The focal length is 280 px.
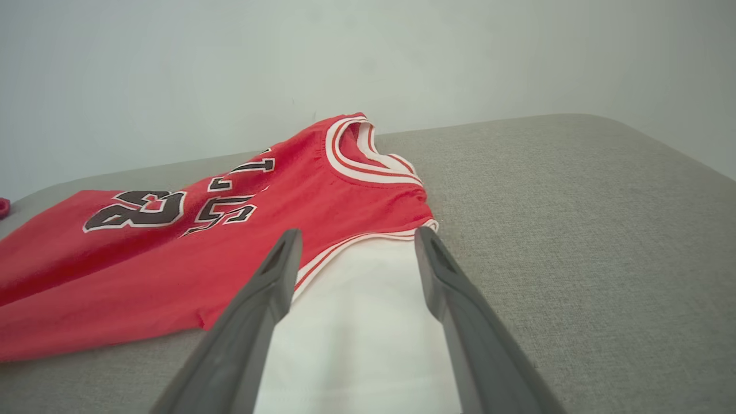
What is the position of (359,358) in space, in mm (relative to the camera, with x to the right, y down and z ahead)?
(-6, 72, 158)

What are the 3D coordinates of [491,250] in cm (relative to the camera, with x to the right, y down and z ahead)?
(8.7, 1.6, 20.3)

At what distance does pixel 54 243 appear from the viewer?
21.4cm

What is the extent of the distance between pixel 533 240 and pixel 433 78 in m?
0.445

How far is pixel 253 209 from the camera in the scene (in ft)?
0.822

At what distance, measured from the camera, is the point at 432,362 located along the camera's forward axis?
0.151m

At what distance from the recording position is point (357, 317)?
0.572ft

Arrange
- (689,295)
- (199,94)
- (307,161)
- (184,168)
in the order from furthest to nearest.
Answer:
(199,94) > (184,168) > (307,161) > (689,295)

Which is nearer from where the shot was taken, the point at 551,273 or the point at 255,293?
the point at 255,293

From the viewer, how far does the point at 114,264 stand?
217 mm

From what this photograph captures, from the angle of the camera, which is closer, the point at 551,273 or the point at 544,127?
the point at 551,273

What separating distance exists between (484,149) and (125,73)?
0.709 meters

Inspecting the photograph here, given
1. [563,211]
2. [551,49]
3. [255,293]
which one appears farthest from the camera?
[551,49]

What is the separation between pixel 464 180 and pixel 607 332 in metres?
0.167

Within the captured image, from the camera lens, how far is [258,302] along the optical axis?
0.078 metres

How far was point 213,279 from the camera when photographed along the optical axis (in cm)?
20.5

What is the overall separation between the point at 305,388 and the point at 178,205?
0.189 metres

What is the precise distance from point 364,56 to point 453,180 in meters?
0.379

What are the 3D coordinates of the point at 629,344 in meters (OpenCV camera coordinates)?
(0.139, 0.062, 0.147)

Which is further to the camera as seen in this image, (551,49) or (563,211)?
(551,49)

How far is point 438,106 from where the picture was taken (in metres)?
0.567

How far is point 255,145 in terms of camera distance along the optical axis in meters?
0.631

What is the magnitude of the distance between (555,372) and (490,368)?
0.113 meters
